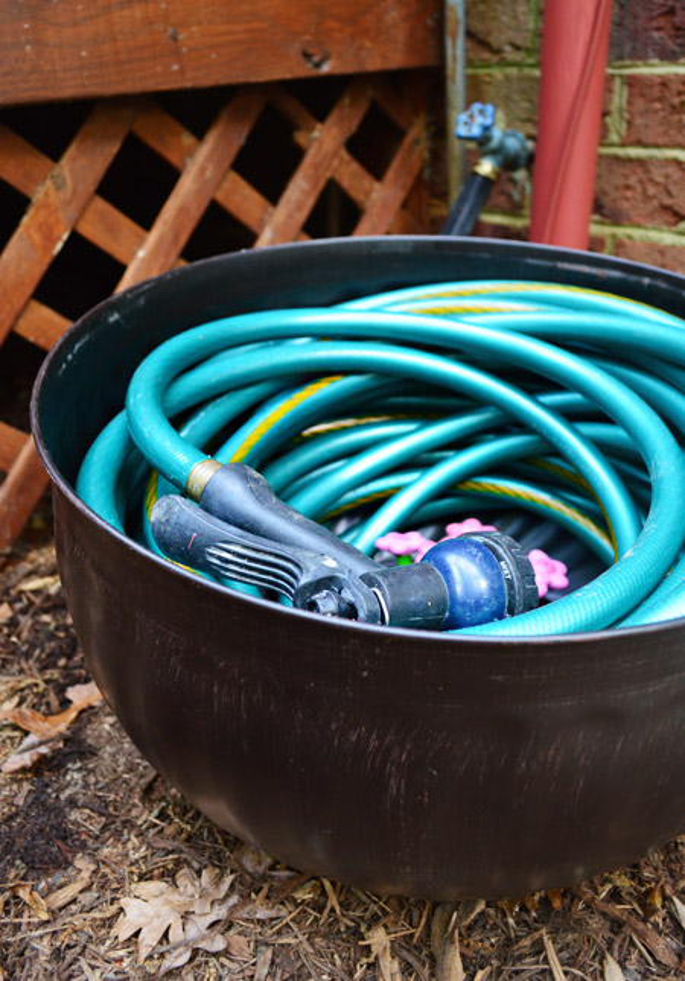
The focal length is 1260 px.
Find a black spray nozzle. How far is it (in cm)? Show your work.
Location: (337, 565)
Opposite edges: (151, 516), (535, 604)
Span in the image = sqrt((535 - 151)^2 + (604 - 516)^2) = 394 px
True span: about 18.9 cm
Depth = focal length * true span / span in the image = 1260 * 18.9 / 394 = 60.4 cm
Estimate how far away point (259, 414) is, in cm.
78.6
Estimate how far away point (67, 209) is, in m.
0.938
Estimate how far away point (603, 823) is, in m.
0.580
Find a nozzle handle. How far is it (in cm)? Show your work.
Location: (258, 561)
Opposite edges: (151, 516), (379, 610)
Span in the image = sqrt((379 - 151)^2 + (610 - 516)^2) = 247 px
True span: about 11.5 cm
Depth = focal length * true span / span in the image = 1260 * 11.5 / 247 = 58.7 cm
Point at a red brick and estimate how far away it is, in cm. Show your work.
Location: (507, 98)
Opposite edges: (471, 75), (536, 116)
Span in the image = sqrt((536 - 471)^2 + (116 - 75)^2) = 77 px
True span: about 6.5 cm
Depth = focal length * true span / span in the image = 1260 * 6.5 / 77 = 106.4 cm
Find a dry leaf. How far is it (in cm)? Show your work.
Location: (177, 914)
Opposite edges: (114, 936), (235, 896)
Span in the image = sqrt((235 - 114)^2 + (936 - 896)^2) = 127 px
True span: about 7.0 cm
Depth = focal length * true span / span in the image = 1260 * 7.0 / 127 = 69.4 cm
